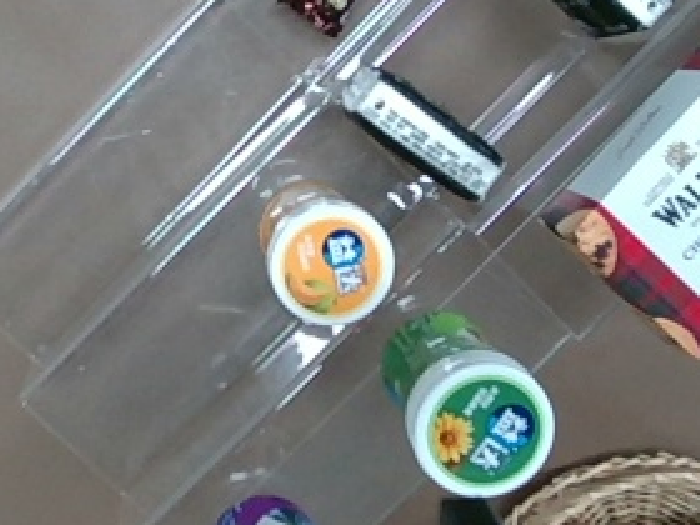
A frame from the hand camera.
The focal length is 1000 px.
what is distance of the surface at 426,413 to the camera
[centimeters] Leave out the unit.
39.0
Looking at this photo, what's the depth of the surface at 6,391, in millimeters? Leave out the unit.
571
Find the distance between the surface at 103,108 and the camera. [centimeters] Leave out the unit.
54.3
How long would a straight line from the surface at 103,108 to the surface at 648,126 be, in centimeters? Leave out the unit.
28.5
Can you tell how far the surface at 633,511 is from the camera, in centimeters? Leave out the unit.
60.8
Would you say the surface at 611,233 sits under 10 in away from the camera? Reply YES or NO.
NO
